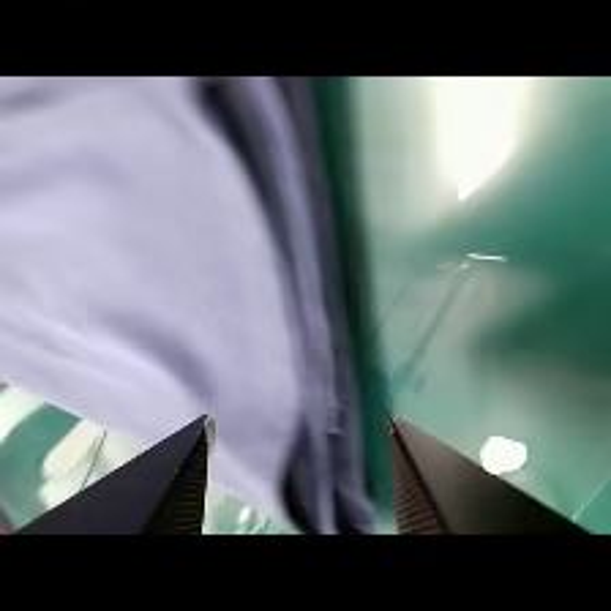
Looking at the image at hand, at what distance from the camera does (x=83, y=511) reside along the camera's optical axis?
0.355 feet

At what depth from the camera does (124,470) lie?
0.415 feet

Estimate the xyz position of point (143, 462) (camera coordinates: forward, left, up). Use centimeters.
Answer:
(13.1, 2.6, -2.6)

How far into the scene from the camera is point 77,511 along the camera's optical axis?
0.355 ft

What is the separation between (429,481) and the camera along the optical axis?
0.139 metres

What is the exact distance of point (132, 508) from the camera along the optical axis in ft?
0.362

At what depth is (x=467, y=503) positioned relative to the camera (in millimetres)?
122

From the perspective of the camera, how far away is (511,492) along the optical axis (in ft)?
0.418

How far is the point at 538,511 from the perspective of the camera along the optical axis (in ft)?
0.393

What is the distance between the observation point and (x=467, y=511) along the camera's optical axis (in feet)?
0.397
